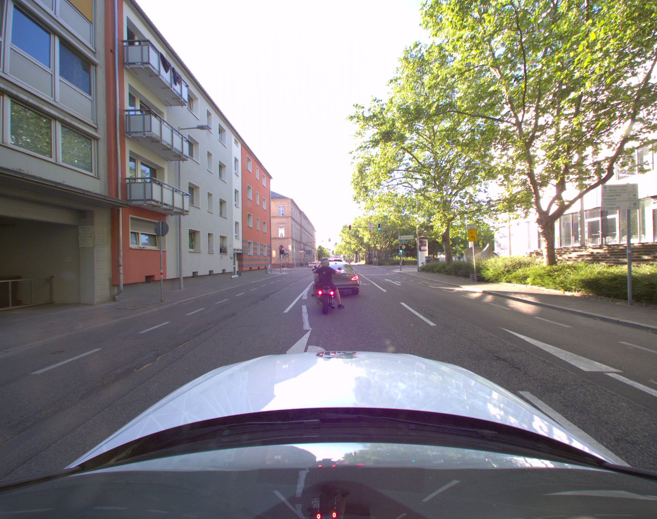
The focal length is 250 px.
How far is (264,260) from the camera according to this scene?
2869 cm

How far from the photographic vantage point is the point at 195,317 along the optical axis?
700 cm

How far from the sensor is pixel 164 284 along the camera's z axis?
1239cm

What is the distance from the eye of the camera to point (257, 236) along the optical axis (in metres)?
26.3

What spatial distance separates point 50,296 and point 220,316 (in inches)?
293

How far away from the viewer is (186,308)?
8.65 meters

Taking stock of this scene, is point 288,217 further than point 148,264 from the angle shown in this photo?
Yes

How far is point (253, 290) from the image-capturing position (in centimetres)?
1343

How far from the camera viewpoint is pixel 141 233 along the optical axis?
11.2 meters

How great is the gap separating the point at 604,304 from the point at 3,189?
1709 cm

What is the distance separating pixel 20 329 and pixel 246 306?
5.23 meters

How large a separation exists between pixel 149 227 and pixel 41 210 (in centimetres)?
391

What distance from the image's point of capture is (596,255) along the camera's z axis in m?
15.4

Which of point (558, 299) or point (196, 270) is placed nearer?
point (558, 299)

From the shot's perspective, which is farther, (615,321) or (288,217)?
(288,217)

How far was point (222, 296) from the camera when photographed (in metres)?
11.4

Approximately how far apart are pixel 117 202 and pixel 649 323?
1522 cm

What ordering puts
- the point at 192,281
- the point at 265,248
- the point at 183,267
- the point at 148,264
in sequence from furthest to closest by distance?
the point at 265,248
the point at 192,281
the point at 183,267
the point at 148,264

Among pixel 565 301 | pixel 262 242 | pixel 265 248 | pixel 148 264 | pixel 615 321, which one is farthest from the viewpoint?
pixel 265 248

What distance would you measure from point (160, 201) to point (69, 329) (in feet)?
20.1

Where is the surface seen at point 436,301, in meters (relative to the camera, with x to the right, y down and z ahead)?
(3.71, 1.53, 8.80)

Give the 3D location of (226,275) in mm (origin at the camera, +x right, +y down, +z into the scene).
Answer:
(-8359, 1358, 19348)

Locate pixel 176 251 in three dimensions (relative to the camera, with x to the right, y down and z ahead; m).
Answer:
(-8.32, -0.37, 13.07)
